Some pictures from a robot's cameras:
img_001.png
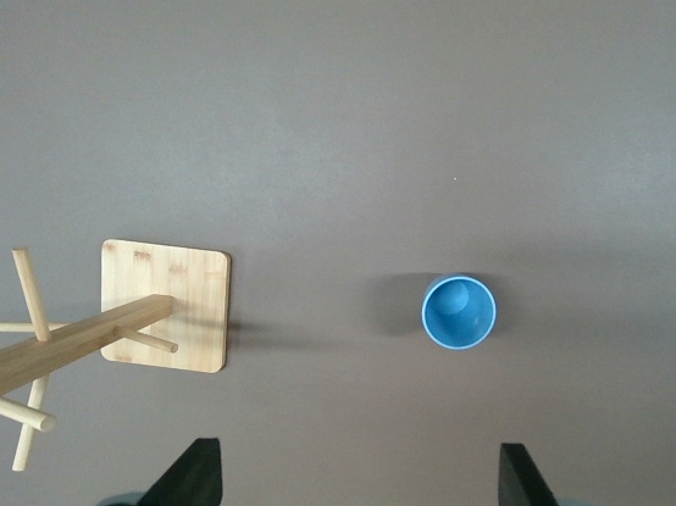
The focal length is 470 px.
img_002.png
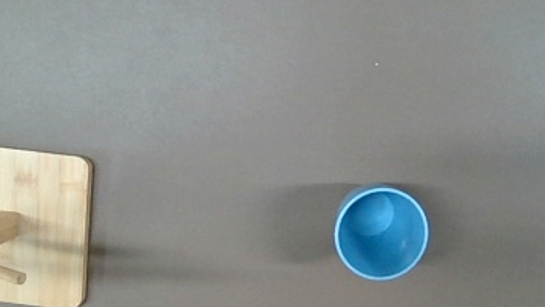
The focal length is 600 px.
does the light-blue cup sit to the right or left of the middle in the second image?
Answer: Right.
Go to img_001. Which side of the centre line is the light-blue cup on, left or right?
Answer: Right.
